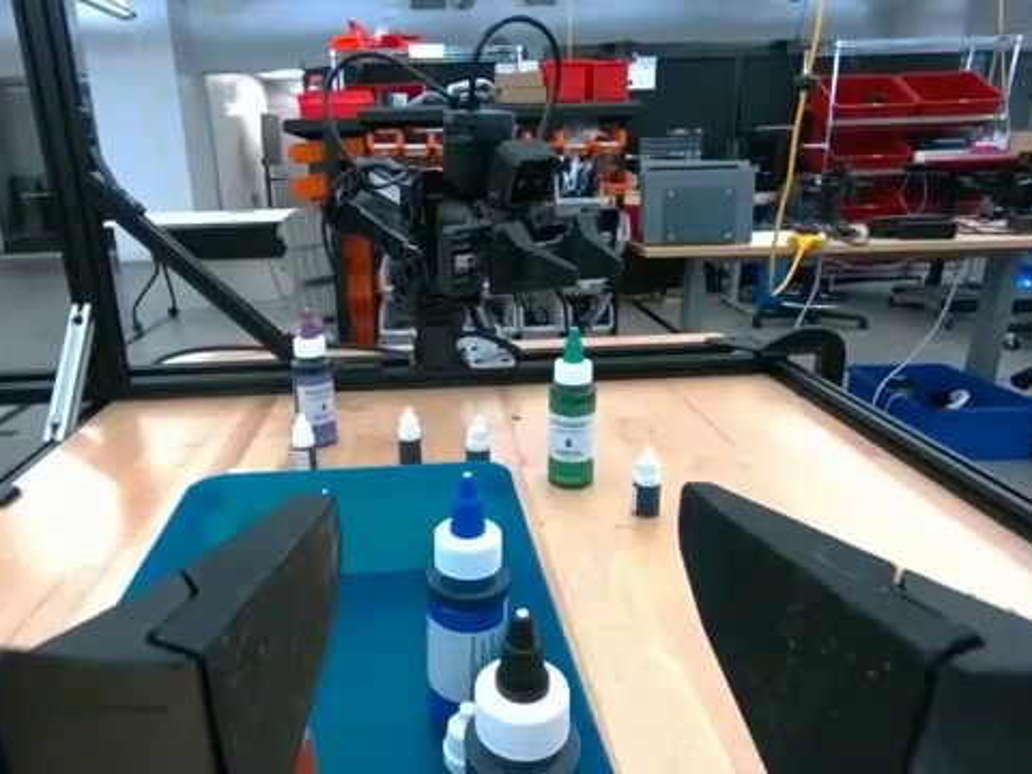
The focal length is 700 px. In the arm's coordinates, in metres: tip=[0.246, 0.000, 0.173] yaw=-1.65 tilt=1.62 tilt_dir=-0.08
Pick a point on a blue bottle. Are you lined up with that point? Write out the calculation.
Blue bottle: at (469, 577)
Where the gripper would land if lowered straight down: below the picture
Gap right in the picture ≈ -0.006 m
Gap up in the picture ≈ 0.135 m
Picture right, in the arm's axes = (cos(yaw), sin(yaw)) = (cos(-1.65), sin(-1.65)) = (-0.079, -0.997)
Picture up, in the arm's axes = (-sin(yaw), cos(yaw)) = (0.997, -0.079)
Move = gap right × picture right + gap up × picture up = -0.006 × (-0.079, -0.997) + 0.135 × (0.997, -0.079) = (0.135, -0.005) m
Goal = tip + move = (0.246, 0.000) + (0.135, -0.005) = (0.381, -0.005) m
Length of the move = √(0.135² + (-0.005)²) = 0.135 m
Lined up (within 0.02 m)? 0.135 ≥ 0.02, so no
